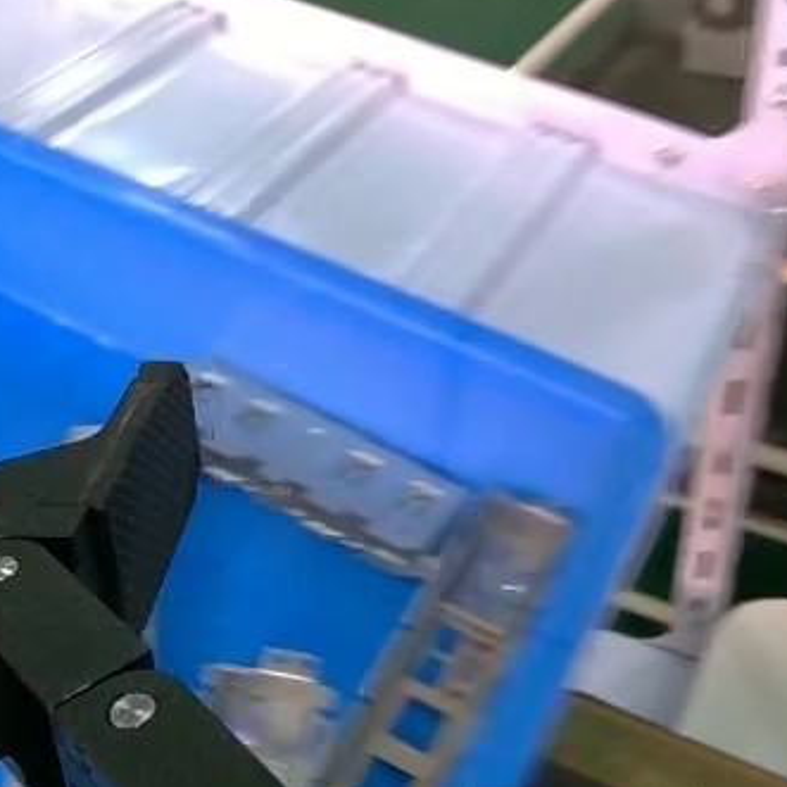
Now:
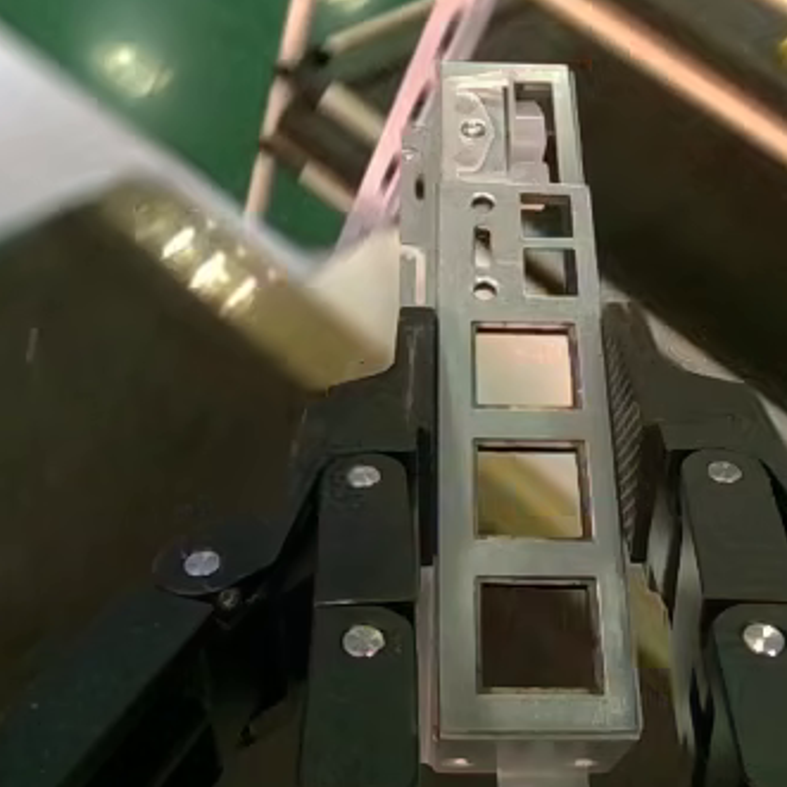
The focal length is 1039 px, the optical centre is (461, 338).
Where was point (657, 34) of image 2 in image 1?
out of view
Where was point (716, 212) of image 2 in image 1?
out of view
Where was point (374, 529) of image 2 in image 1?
on the gripper
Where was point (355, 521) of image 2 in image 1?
on the gripper
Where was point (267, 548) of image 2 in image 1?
on the gripper
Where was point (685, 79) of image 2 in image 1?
out of view
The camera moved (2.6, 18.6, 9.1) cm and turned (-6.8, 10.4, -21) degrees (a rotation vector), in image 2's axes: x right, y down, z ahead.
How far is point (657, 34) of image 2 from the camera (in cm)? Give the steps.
Same point in image 1: out of view, so can't triangulate
Depth by eye: about 92.3 cm
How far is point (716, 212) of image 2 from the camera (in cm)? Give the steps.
Same point in image 1: out of view, so can't triangulate
Depth by eye: about 137.5 cm
